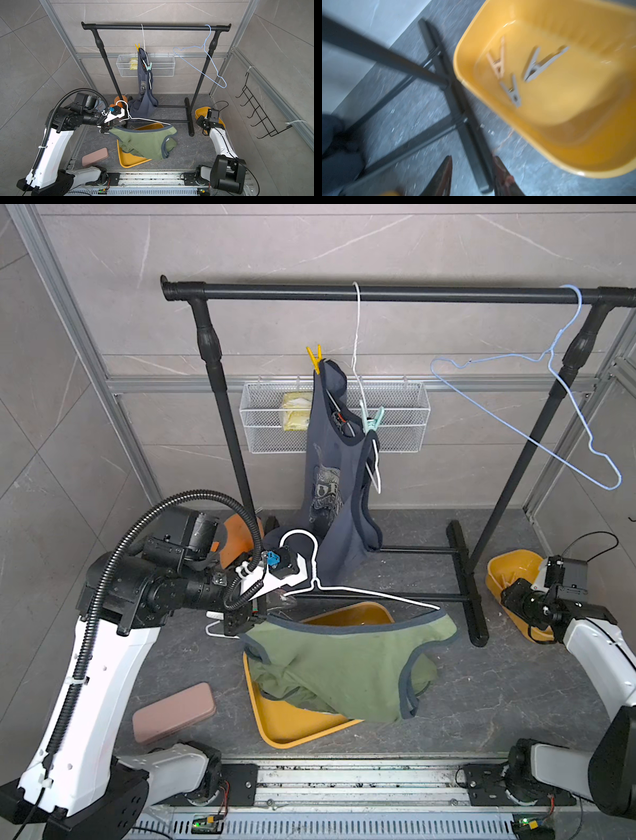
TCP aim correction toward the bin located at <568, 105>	right 14.8 cm, up 0.2 cm
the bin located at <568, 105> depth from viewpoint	17.2 cm
